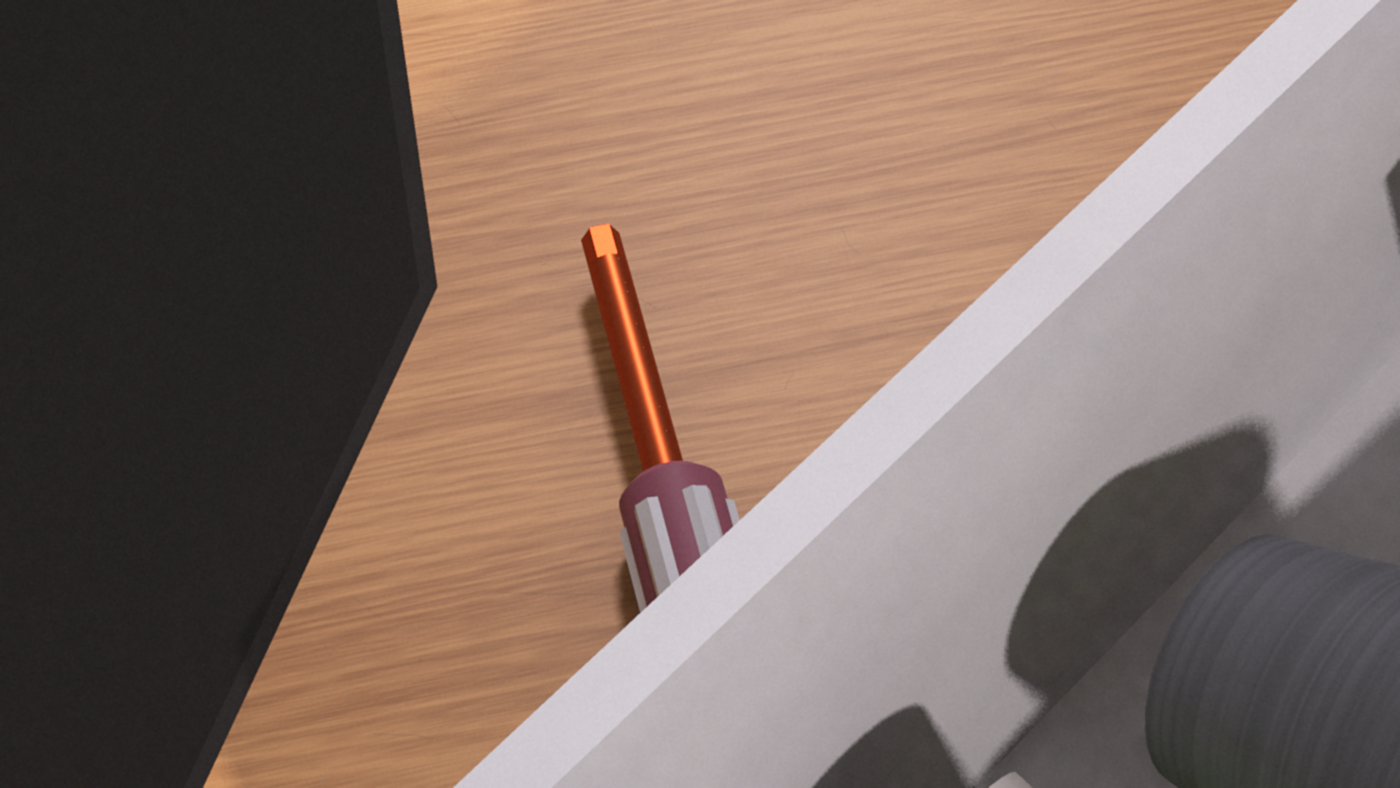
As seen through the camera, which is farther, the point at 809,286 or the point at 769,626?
the point at 809,286

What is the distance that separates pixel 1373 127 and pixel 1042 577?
11.2cm

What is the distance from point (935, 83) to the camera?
31.05 inches

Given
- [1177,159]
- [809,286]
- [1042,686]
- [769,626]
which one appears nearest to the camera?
[769,626]

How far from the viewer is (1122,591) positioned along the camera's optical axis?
66.9cm

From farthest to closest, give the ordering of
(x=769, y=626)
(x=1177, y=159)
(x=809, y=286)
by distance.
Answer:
1. (x=809, y=286)
2. (x=1177, y=159)
3. (x=769, y=626)

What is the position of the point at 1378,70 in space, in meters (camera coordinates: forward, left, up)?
(0.598, -0.133, 0.063)

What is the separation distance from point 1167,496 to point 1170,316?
78 mm

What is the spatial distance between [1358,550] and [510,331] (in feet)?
0.682

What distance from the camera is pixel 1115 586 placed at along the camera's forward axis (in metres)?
0.662

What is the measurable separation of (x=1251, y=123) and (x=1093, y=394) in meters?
0.059

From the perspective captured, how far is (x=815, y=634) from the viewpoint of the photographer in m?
0.534

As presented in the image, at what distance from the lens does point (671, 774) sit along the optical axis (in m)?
0.519

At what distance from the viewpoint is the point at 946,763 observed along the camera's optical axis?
0.640 meters

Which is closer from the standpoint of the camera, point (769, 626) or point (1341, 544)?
point (769, 626)

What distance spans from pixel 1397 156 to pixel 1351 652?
0.146 m

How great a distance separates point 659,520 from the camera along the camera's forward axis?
0.683 metres

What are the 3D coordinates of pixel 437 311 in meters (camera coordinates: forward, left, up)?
(0.749, 0.064, 0.020)

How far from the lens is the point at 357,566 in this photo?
0.707 metres

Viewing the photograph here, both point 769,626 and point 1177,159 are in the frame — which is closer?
point 769,626

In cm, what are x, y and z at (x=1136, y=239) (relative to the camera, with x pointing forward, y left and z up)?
(54.6, -7.8, 2.8)

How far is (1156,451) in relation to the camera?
629 millimetres

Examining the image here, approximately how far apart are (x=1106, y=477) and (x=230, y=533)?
0.177m
